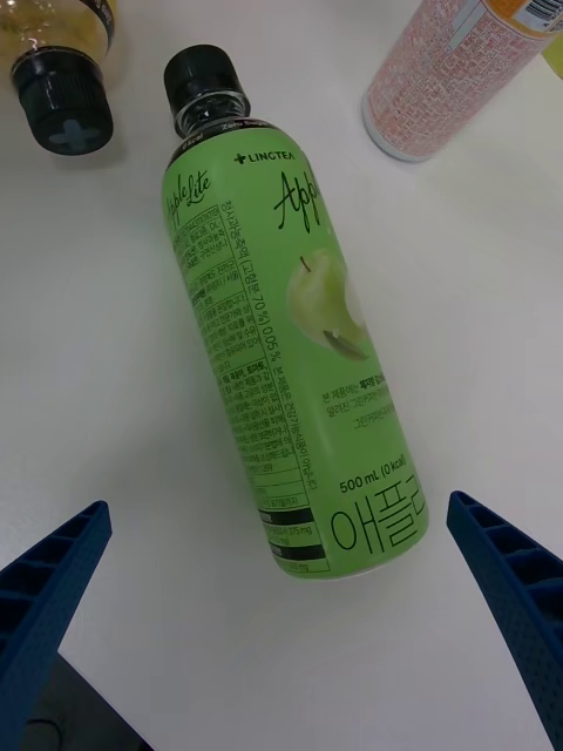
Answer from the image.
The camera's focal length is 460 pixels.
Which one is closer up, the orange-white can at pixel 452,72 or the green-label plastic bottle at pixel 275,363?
green-label plastic bottle

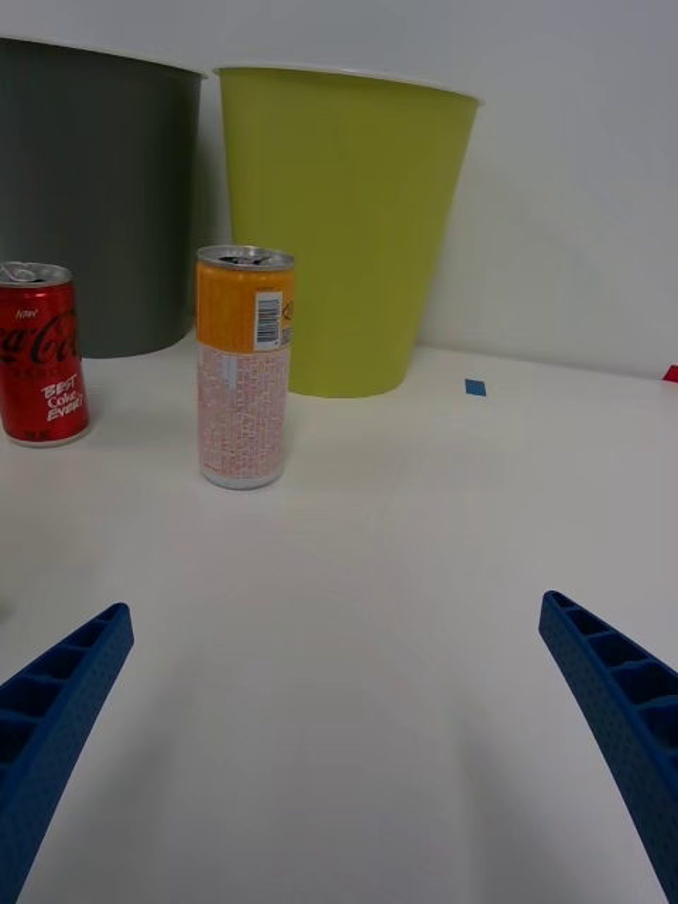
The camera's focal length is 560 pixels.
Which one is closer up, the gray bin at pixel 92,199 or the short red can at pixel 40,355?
short red can

